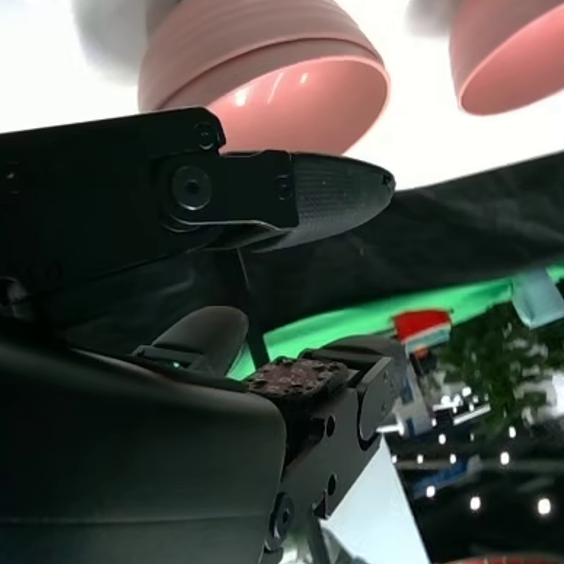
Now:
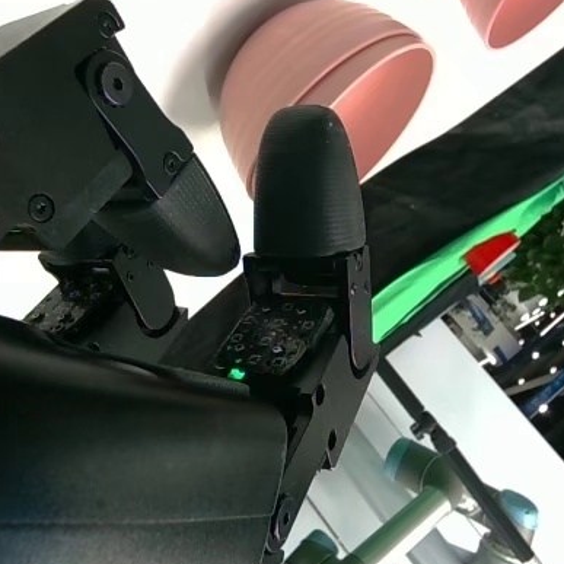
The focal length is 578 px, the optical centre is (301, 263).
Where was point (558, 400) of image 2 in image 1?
[447, 489]
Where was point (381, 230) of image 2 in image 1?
[323, 264]
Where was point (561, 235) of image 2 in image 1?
[504, 335]
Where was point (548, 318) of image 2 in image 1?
[466, 409]
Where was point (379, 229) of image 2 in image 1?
[322, 263]
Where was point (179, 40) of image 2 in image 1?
out of view
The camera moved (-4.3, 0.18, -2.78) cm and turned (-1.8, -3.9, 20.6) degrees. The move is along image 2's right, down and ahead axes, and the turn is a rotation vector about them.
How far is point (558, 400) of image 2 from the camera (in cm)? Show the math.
Same point in image 1: (447, 489)
Lens distortion: small
With the camera's turn undone = (447, 489) rotated by (1.8, 3.9, -20.6) degrees = (556, 400)
Shift in x = 556 − 558 = -2 px, too small to triangulate
Estimated depth ≈ 443.5 cm
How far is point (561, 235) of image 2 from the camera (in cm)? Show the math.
Same point in image 1: (504, 335)
Lens distortion: small
With the camera's turn undone = (504, 335) rotated by (1.8, 3.9, -20.6) degrees = (558, 234)
Shift in x = 558 − 561 = -3 px, too small to triangulate
Estimated depth ≈ 406.8 cm
